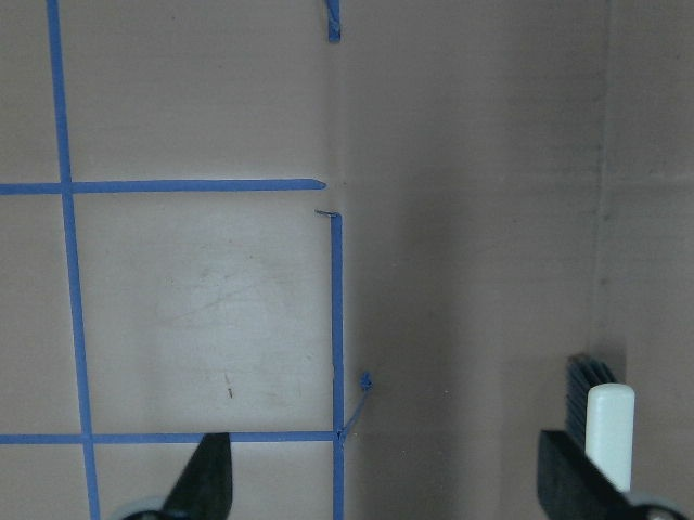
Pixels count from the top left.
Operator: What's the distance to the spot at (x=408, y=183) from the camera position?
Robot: 45.3 cm
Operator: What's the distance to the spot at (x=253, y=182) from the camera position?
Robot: 45.1 cm
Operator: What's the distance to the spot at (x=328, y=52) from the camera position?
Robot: 43.7 cm
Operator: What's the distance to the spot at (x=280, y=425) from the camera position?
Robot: 48.3 cm
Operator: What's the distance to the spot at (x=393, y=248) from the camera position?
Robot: 46.1 cm
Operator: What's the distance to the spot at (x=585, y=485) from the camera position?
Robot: 11.8 cm
